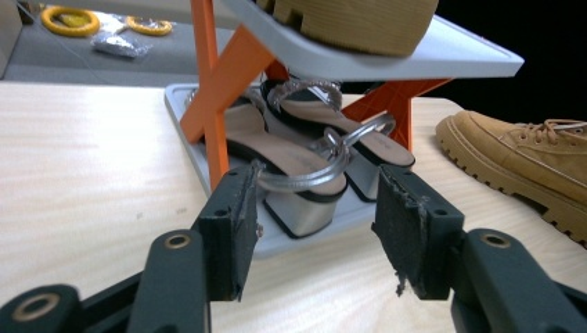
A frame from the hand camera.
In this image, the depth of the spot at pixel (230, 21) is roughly 144 cm.
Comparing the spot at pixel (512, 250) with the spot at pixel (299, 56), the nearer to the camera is the spot at pixel (512, 250).
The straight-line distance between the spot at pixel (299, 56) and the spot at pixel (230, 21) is 148 cm.
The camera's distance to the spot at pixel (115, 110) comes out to 33 cm.
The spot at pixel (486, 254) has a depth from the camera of 6 cm.
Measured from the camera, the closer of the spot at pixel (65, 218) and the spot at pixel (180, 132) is the spot at pixel (65, 218).
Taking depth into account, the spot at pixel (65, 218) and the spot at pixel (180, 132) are 13 cm apart.
